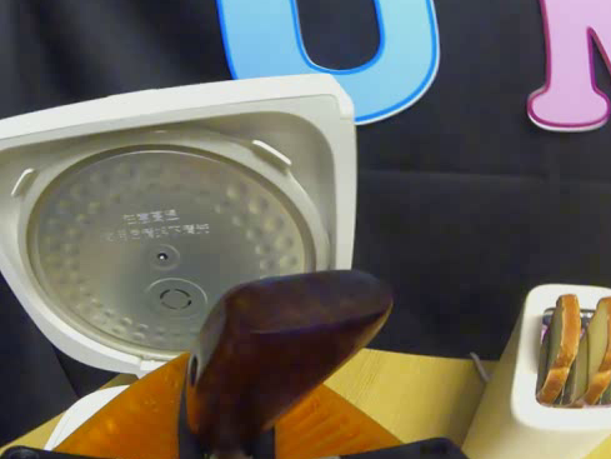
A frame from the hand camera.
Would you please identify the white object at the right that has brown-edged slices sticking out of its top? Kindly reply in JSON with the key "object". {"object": "toaster"}
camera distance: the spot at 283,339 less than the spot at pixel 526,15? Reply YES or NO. YES.
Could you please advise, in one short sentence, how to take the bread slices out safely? Please make sure the toaster is off and cool, then gently grip each slice by its exposed top edge and lift it straight up.
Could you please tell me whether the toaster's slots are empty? No, they hold bread.
